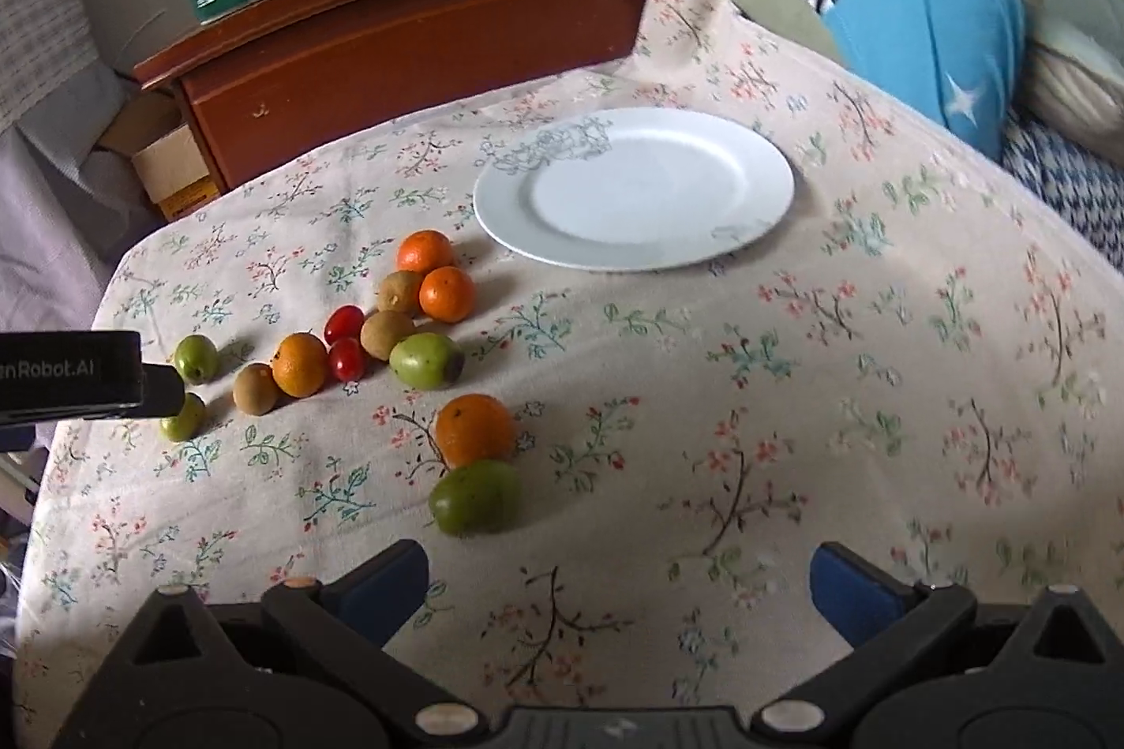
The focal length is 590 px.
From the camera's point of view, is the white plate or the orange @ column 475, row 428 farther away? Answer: The white plate.
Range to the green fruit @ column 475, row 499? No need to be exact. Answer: 9 inches.
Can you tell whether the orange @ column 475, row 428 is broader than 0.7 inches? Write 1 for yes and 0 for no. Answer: 1
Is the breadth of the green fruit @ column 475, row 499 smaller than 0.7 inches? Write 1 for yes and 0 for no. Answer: 0
